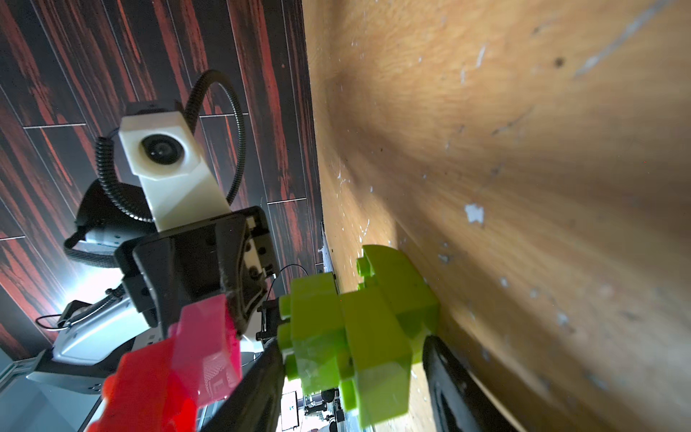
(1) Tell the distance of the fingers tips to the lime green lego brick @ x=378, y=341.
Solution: 2.3 centimeters away.
